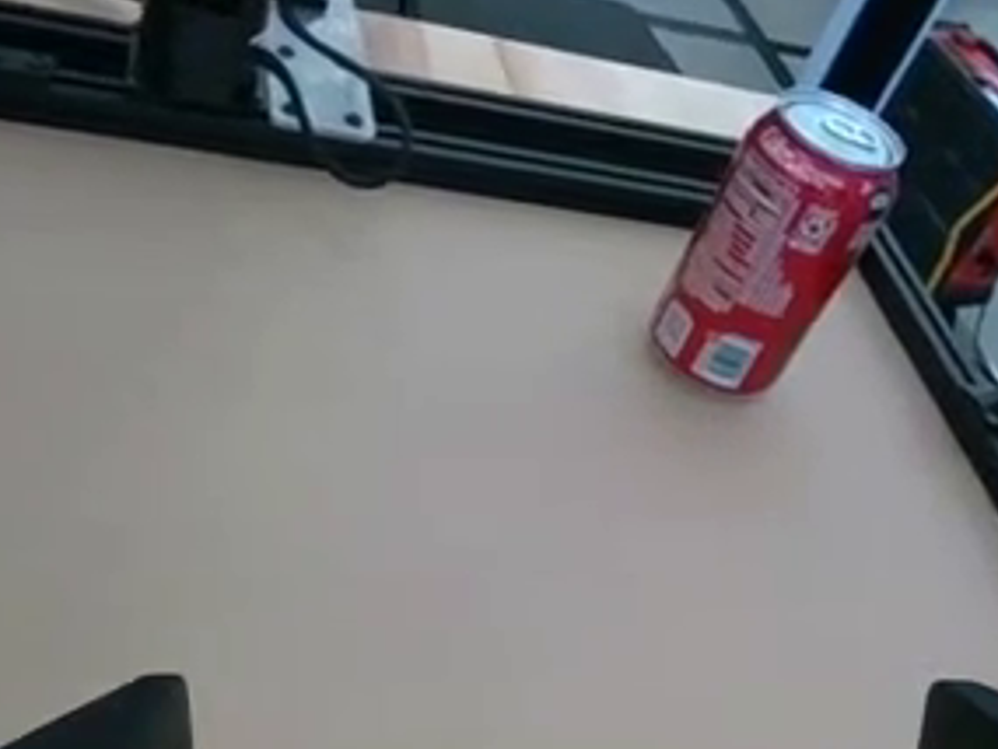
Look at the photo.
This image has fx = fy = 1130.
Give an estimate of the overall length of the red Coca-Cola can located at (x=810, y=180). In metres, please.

0.126 m

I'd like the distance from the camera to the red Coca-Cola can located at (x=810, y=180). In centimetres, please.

43.8 cm

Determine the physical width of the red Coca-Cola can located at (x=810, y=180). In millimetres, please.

61 mm

